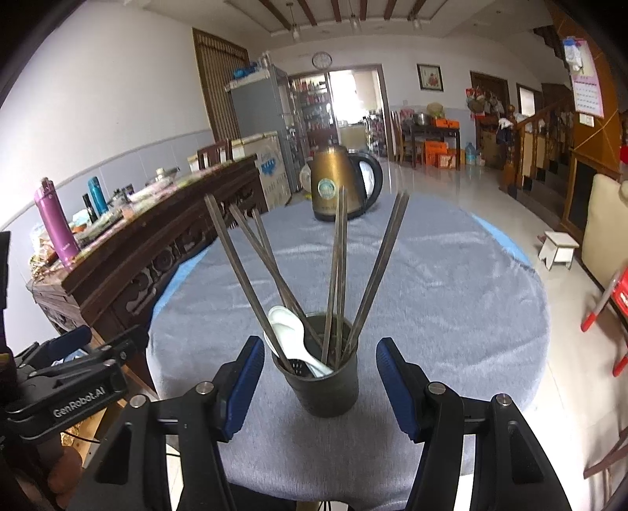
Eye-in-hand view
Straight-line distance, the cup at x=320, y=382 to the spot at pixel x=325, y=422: 0.09 metres.
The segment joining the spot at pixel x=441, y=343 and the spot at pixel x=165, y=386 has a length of 0.42 metres.
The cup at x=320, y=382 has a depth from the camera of 0.19 metres.
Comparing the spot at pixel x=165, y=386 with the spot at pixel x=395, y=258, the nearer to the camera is the spot at pixel x=165, y=386.
